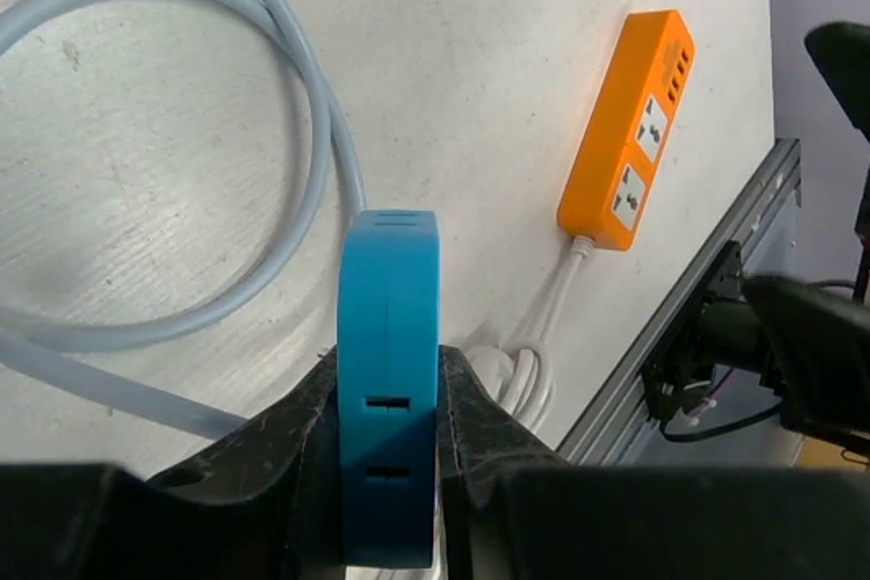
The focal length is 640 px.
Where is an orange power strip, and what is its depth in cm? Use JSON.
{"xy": [627, 131], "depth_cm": 39.7}
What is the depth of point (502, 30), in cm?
34.0
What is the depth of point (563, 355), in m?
0.443
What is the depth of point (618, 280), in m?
0.484
